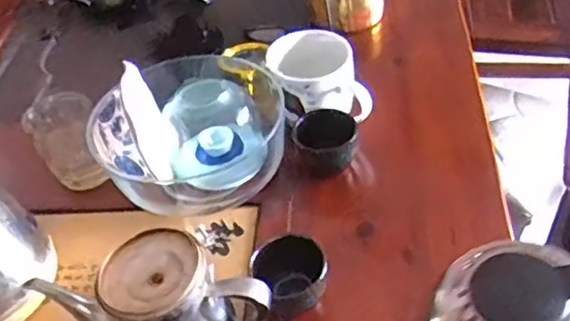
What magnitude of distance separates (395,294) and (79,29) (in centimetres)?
59.7

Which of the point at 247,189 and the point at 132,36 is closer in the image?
the point at 247,189

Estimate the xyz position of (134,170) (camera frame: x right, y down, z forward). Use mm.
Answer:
(-130, 10, 544)

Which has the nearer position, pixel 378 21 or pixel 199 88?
pixel 199 88

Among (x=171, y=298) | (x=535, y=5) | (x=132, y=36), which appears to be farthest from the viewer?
(x=535, y=5)

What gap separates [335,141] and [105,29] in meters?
0.437

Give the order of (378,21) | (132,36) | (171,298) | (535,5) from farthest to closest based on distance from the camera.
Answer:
(535,5), (132,36), (378,21), (171,298)

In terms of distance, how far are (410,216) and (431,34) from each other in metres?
0.282

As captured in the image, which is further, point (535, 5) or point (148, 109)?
point (535, 5)

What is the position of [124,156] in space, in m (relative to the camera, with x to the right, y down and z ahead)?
(-0.137, -0.003, 0.539)

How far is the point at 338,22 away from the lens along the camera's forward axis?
0.764 metres

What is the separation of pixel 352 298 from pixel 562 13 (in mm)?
941

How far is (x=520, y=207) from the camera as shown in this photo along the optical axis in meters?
1.007

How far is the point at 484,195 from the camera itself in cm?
53.0

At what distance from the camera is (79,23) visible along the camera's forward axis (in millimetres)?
857

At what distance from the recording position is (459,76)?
67.2 cm

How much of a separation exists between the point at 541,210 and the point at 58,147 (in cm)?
76.5

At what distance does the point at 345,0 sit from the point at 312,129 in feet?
0.808

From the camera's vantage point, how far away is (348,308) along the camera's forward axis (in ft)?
1.602

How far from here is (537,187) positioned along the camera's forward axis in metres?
1.016

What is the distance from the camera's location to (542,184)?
3.329 ft

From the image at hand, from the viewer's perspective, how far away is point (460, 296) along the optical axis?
31.2 cm

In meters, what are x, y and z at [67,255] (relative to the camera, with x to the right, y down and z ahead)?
(-0.195, 0.087, 0.565)
